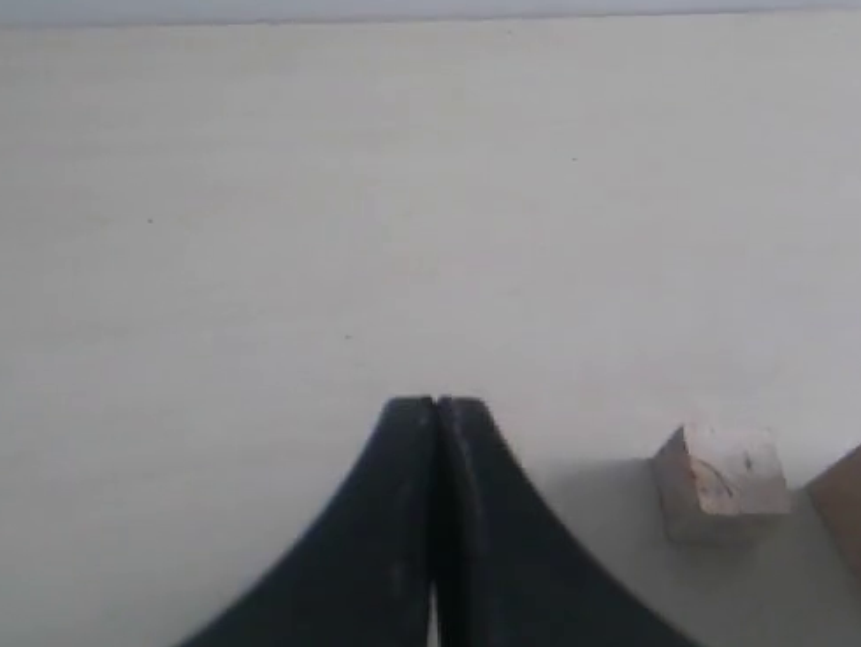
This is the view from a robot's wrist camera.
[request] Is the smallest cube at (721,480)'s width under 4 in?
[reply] yes
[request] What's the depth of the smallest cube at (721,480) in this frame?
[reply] 35.9 cm
